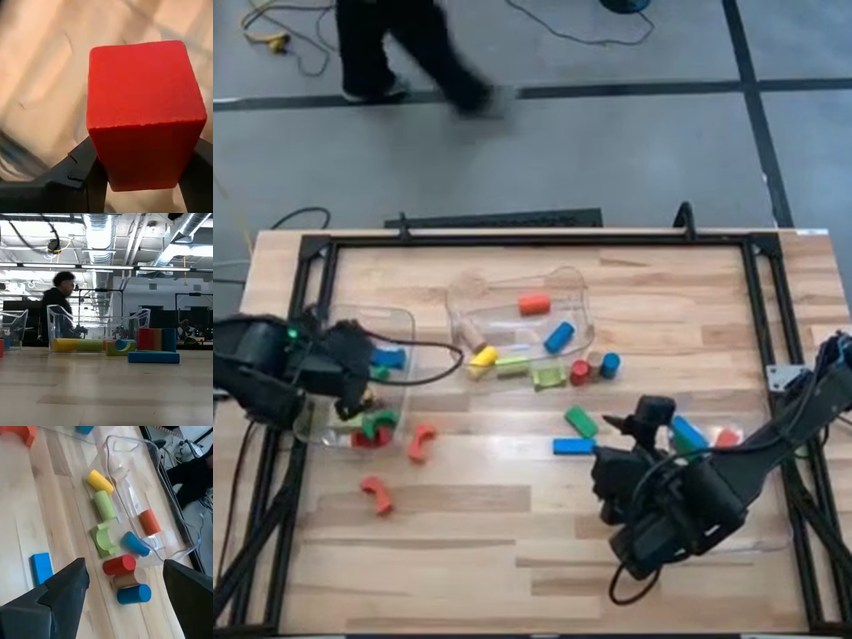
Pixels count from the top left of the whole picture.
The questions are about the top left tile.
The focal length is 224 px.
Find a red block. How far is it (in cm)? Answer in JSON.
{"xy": [144, 111], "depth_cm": 5.8}
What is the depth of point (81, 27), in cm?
29.6
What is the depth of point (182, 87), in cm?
6.0
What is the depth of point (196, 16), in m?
0.25
